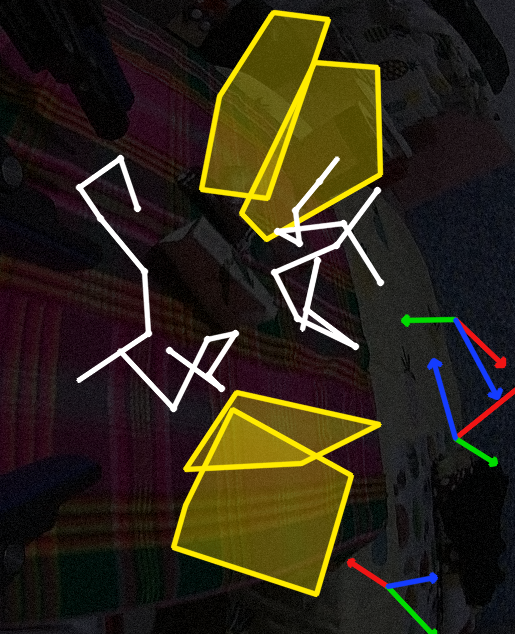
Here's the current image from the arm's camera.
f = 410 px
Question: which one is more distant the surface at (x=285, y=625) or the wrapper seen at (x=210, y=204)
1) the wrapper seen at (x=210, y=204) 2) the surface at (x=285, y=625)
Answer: 2) the surface at (x=285, y=625)

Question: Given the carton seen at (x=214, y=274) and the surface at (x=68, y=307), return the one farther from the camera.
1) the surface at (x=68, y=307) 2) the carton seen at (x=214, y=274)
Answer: 2) the carton seen at (x=214, y=274)

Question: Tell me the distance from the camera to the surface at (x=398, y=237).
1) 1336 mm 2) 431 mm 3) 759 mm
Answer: 1) 1336 mm

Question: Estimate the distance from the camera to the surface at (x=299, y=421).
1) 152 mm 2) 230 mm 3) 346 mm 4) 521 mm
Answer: 3) 346 mm

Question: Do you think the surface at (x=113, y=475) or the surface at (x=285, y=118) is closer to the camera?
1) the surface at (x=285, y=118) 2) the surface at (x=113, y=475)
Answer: 2) the surface at (x=113, y=475)

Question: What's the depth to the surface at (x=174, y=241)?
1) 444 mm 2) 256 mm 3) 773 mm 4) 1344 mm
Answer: 2) 256 mm

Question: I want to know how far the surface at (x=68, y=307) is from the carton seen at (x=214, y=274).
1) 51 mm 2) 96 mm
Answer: 2) 96 mm

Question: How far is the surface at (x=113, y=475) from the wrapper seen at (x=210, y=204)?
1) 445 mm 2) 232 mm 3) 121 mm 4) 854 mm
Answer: 2) 232 mm

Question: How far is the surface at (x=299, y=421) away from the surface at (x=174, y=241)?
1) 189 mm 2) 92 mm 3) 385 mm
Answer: 1) 189 mm

